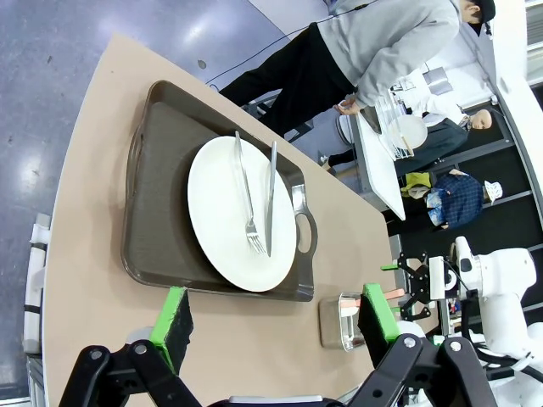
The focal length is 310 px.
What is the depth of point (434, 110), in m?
2.168
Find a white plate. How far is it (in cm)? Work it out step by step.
Position in the image: (221, 213)
Edge pixels: (216, 138), (267, 290)
Size in the image = sqrt((267 - 216)^2 + (290 - 138)^2) = 160 px
Real size ≈ 25.1 cm
Distance = focal length * real size / size in the image = 310 * 25.1 / 160 = 48.6 cm
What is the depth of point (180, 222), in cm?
39.9
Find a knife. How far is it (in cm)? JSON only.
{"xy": [270, 199], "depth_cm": 55.1}
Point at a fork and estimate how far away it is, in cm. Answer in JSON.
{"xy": [251, 229], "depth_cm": 49.6}
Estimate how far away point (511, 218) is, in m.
3.602
